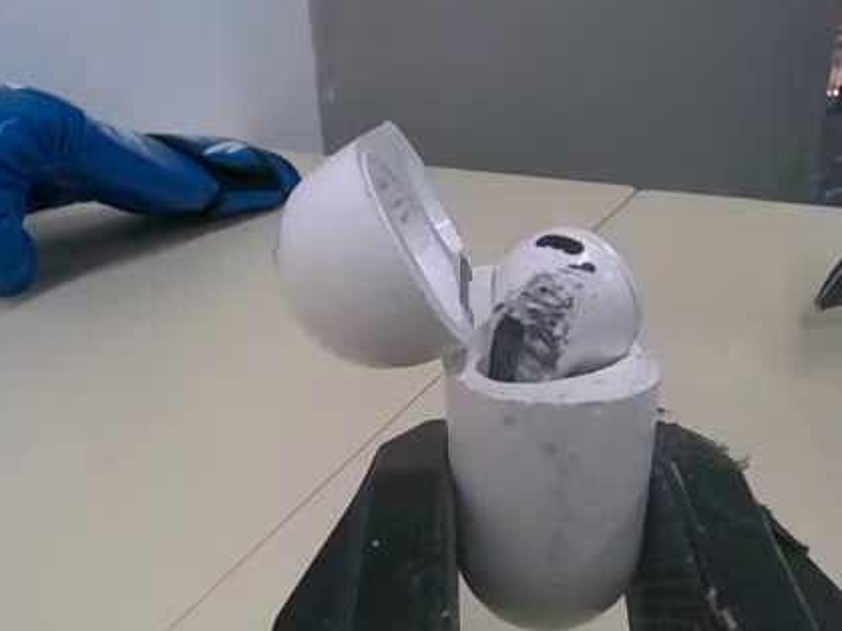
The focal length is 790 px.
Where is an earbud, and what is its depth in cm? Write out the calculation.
Position in the image: (567, 302)
Endpoints: (495, 302), (640, 311)
Size in the image = √((640 - 495)² + (311 - 302)²) = 145 px
Actual size ≈ 1.4 cm
Distance from the camera = focal length × actual size / size in the image = 790 × 1.4 / 145 = 7.6 cm
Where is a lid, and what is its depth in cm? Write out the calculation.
Position in the image: (372, 268)
Endpoints: (321, 167), (419, 363)
Size in the image = √((419 - 321)² + (363 - 167)²) = 219 px
Actual size ≈ 2.0 cm
Distance from the camera = focal length × actual size / size in the image = 790 × 2.0 / 219 = 7.2 cm
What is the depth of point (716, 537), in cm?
6.7
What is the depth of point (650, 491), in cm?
7.7
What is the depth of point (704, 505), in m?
0.071
